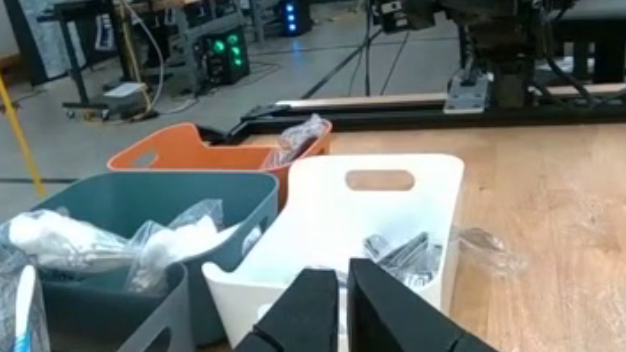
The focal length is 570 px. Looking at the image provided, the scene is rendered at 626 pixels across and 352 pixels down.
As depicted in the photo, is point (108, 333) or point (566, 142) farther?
point (566, 142)

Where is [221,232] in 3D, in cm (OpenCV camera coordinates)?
(-7.1, 4.4, 43.9)

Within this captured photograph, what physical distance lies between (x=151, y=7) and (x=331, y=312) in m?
4.814

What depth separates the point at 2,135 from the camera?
441.8cm

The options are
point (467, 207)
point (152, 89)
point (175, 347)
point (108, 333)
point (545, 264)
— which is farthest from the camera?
point (152, 89)

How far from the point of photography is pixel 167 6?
14.720ft

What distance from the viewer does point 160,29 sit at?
4829mm

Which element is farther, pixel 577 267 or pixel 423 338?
pixel 577 267

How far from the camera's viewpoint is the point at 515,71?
72.0 centimetres

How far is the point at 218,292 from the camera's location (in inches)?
12.60

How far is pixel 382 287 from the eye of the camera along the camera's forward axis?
0.303 feet

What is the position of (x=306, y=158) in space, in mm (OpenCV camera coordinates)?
(-6, -15, 500)

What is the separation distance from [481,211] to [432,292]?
25.2 centimetres

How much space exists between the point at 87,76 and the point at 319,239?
17.224ft

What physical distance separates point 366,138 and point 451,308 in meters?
0.383

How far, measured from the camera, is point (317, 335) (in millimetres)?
74

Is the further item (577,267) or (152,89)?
(152,89)

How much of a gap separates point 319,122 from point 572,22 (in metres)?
0.849

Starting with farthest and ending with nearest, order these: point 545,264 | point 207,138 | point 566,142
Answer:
1. point 207,138
2. point 566,142
3. point 545,264

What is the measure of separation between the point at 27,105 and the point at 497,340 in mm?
5619

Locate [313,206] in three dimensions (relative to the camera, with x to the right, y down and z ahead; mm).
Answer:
(0, 25, 484)

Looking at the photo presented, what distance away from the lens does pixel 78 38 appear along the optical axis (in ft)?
15.878

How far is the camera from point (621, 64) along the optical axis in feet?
3.856
